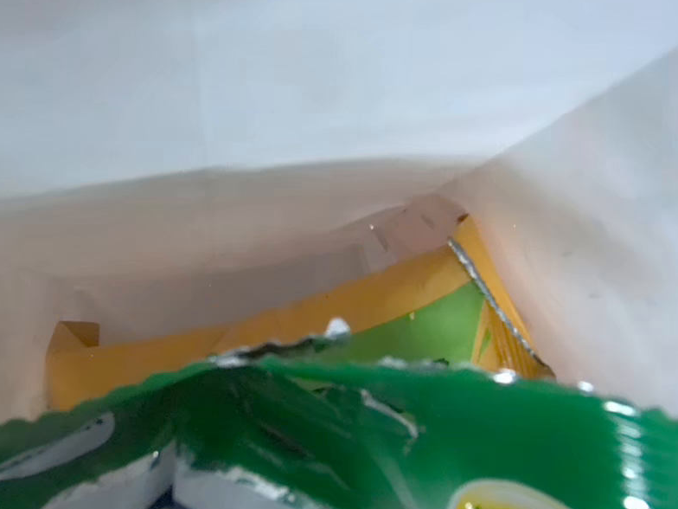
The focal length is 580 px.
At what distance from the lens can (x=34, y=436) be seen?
7.1cm

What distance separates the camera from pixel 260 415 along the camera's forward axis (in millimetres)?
70

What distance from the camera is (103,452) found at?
0.232 ft

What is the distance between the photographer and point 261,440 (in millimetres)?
69

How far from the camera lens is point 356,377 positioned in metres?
0.068

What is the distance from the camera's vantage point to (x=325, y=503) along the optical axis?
0.215 feet

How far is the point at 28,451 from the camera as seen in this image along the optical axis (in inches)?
2.81

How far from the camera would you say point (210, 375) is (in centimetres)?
7.0

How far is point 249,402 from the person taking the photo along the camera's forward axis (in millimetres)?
70

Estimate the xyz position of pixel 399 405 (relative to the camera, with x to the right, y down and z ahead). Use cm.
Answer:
(0.7, 1.7, 6.8)
